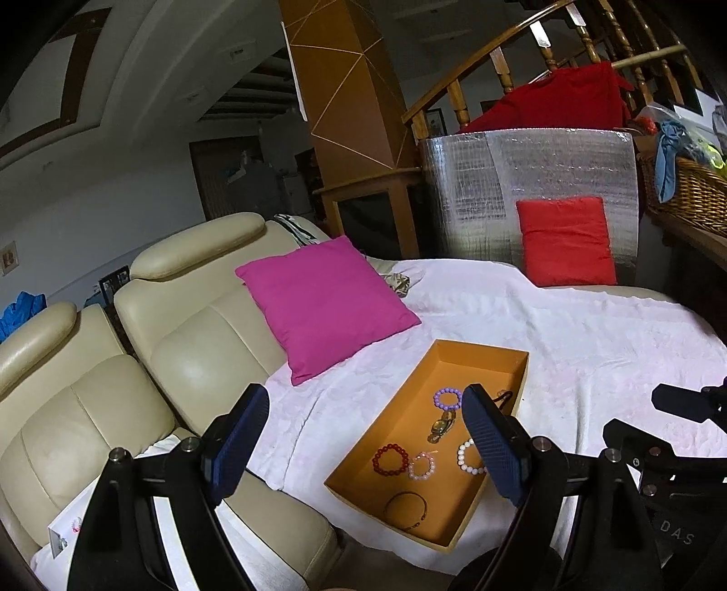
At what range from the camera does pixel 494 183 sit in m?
1.040

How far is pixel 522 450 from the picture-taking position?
2.75 inches

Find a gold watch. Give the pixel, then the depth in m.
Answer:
[441,425], 0.435 m

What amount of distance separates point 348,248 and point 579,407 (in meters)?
0.762

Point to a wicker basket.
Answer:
(685, 187)

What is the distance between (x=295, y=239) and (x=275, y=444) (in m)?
0.822

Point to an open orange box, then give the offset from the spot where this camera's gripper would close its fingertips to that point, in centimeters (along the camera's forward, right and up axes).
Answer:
(464,359), offset (41.5, 20.9, -6.2)

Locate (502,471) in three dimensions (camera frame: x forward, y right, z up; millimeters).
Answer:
(73, 46, -53)

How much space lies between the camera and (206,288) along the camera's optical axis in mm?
752

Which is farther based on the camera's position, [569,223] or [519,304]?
[569,223]

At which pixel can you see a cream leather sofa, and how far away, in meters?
[173, 328], 0.654 meters

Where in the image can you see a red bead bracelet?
(390, 459)

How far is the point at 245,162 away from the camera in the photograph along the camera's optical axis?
151.07 inches

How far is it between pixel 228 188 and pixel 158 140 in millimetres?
1601

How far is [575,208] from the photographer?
0.842 meters

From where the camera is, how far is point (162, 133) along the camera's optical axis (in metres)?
2.794

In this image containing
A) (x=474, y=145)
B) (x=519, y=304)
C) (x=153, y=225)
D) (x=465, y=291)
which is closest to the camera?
(x=519, y=304)

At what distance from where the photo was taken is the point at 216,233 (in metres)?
0.797

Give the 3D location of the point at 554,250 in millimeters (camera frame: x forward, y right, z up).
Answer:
(871, 736, 238)

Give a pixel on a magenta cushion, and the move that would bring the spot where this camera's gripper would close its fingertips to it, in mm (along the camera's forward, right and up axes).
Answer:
(324, 302), offset (593, -99, 60)

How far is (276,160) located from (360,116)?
14.473 feet

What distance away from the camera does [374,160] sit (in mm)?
1056
